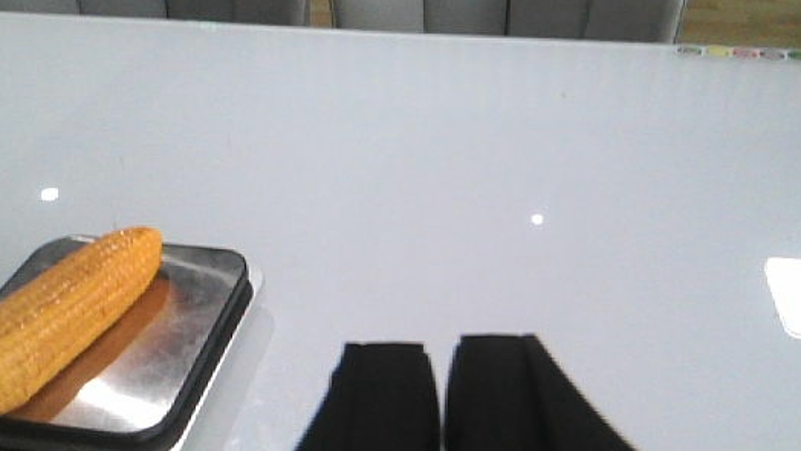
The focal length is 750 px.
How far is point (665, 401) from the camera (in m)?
0.42
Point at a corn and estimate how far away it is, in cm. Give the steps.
Pixel: (32, 332)
Edge pixels: (23, 286), (80, 350)
Size in the image = √((80 − 23)² + (350 − 286)²) = 86 px
Real size ≈ 4.3 cm
Depth = focal length × real size ÷ size in the image = 750 × 4.3 ÷ 86 = 37.5 cm
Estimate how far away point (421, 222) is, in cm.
55.7
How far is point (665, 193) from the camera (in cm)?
58.7
